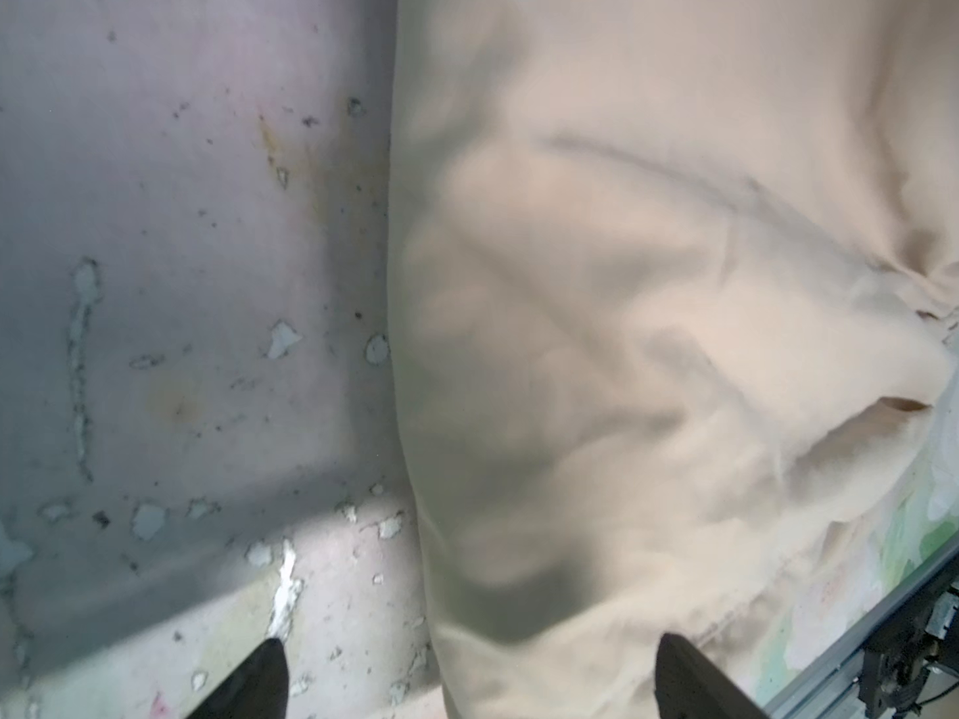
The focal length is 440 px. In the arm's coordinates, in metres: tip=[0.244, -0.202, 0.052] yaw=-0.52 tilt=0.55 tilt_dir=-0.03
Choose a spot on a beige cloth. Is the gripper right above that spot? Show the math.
Beige cloth: at (716, 177)
Spot straight below the gripper: (400, 556)
Error right in the image ≈ 0.074 m
Error up in the image ≈ 0.096 m
Image right, in the arm's axes = (cos(yaw), sin(yaw)) = (cos(-0.52), sin(-0.52)) = (0.868, -0.497)
Image up, in the arm's axes = (-sin(yaw), cos(yaw)) = (0.497, 0.868)
Move = error right × image right + error up × image up = 0.074 × (0.868, -0.497) + 0.096 × (0.497, 0.868) = (0.112, 0.047) m
Target = tip + move = (0.244, -0.202) + (0.112, 0.047) = (0.356, -0.155) m
Distance to move = √(0.112² + 0.047²) = 0.121 m
Lined up (within 0.02 m)? 0.121 ≥ 0.02, so no
